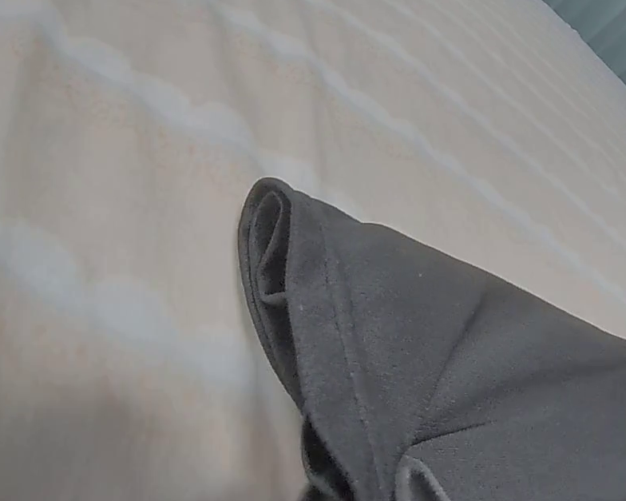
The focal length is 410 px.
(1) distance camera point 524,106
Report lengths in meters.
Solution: 0.339m
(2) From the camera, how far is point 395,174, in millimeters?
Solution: 192mm
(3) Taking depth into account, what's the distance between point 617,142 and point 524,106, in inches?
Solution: 11.7in
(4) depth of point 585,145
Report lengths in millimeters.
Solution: 384mm
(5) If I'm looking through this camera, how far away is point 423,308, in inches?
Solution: 5.3in
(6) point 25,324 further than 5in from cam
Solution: nope
